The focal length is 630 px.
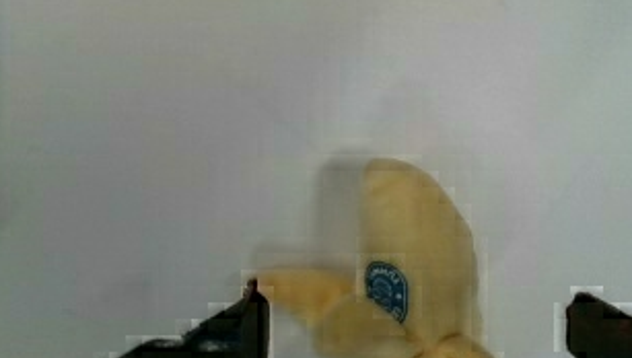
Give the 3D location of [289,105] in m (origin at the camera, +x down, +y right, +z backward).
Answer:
(-0.025, -0.009, -0.221)

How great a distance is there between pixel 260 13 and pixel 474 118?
0.273 feet

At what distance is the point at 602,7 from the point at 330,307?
142 millimetres

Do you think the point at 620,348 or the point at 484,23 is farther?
the point at 484,23

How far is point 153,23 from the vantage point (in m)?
0.22

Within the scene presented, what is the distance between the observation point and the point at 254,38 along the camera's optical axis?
22.1cm

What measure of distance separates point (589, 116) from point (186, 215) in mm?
145

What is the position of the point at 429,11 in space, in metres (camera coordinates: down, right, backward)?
(-0.058, 0.039, -0.225)

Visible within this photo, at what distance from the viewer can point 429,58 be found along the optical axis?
224mm

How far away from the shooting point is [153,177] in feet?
0.72

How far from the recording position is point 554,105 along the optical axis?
22.8 cm

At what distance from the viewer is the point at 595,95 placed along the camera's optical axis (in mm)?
228

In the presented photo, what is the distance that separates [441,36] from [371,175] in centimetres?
5.4

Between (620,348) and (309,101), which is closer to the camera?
(620,348)

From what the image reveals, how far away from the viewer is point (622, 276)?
0.23 m

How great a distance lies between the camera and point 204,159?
22.0cm

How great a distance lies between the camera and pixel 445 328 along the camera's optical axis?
0.22 m

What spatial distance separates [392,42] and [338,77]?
0.073 feet

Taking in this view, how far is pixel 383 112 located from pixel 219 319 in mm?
111

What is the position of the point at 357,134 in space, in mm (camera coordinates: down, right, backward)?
(-15, 14, -222)
